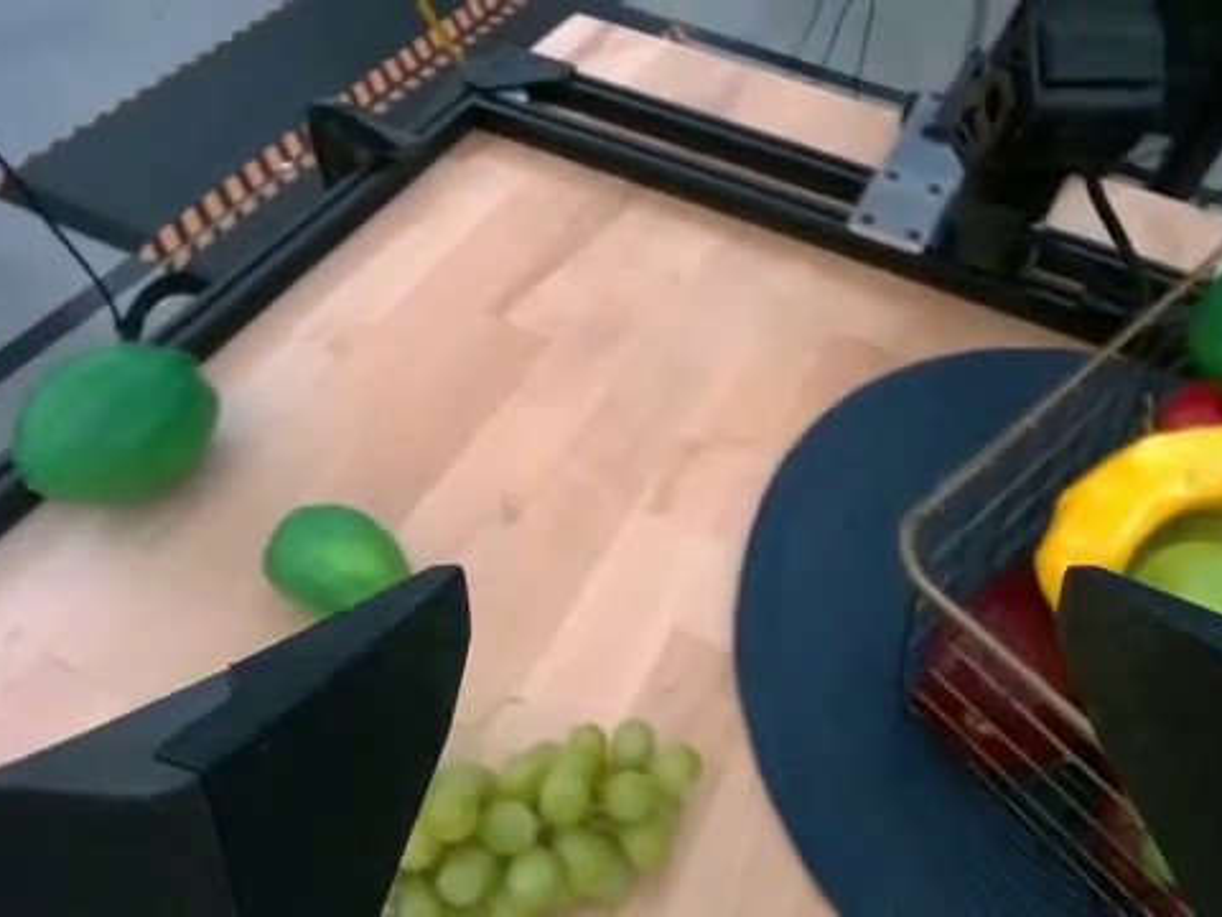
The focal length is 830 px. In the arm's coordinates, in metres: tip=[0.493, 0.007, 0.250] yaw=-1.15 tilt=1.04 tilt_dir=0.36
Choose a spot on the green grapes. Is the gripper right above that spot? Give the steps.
Green grapes: pixel (540, 816)
Where the gripper would land: below the picture
Error right in the picture: about -0.043 m
Error up in the picture: about 0.033 m
Picture right, in the arm's axes = (cos(yaw), sin(yaw)) = (cos(-1.15), sin(-1.15)) = (0.408, -0.913)
Picture up, in the arm's axes = (-sin(yaw), cos(yaw)) = (0.913, 0.408)
Move = error right * picture right + error up * picture up = -0.043 * (0.408, -0.913) + 0.033 * (0.913, 0.408) = (0.013, 0.053) m
New position = tip + move = (0.493, 0.007) + (0.013, 0.053) = (0.506, 0.060) m
Distance to move = sqrt(0.013^2 + 0.053^2) = 0.055 m
Lined up (within 0.02 m)? 0.055 >= 0.02, so no
